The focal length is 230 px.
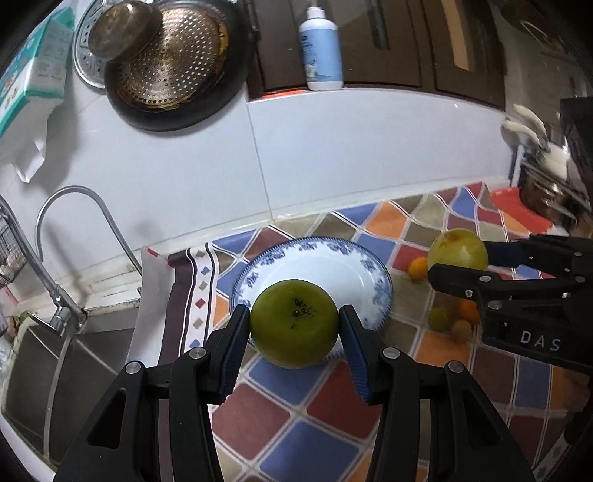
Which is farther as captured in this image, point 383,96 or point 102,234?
point 102,234

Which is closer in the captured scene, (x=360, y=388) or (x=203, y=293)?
(x=360, y=388)

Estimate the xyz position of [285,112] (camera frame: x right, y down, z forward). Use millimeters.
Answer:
(-11, -206, 293)

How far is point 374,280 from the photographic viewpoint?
0.29 metres

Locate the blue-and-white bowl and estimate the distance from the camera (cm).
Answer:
[365,267], 31.7 cm

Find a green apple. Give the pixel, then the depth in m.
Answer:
(295, 323), 0.101 m

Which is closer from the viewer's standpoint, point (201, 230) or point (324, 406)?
point (324, 406)

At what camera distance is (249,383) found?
21.5 centimetres

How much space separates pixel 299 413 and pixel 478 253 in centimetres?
20.7

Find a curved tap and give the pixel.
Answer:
(87,190)

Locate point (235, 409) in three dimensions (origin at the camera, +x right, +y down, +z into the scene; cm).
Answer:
(-6.0, 16.4, 19.1)

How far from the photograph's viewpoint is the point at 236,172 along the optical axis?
33.6cm

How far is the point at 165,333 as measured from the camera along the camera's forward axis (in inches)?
11.00

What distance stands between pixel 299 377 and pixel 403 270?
0.694 ft

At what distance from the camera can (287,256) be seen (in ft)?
1.20

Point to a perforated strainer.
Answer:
(174, 59)

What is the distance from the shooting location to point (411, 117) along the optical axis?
0.32 metres

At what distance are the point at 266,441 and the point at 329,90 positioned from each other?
0.46m

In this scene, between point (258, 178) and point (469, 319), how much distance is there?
0.36 meters

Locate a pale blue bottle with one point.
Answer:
(321, 52)

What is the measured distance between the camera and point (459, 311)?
22.2 cm

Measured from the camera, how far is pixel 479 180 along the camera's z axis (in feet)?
1.38
